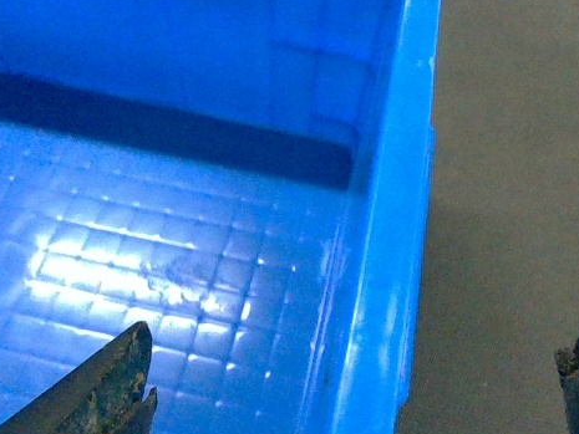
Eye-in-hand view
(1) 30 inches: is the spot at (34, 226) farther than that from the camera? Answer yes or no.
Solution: no
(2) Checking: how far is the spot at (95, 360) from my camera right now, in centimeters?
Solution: Estimated at 8.5 centimeters.
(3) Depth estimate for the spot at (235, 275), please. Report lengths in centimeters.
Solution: Estimated at 30.3 centimeters.
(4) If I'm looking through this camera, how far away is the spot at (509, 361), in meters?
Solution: Somewhere near 0.290 meters.
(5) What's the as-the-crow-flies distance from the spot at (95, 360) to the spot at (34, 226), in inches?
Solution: approx 10.4 inches
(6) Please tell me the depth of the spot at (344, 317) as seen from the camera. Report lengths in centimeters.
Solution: It's 14.0 centimeters away.
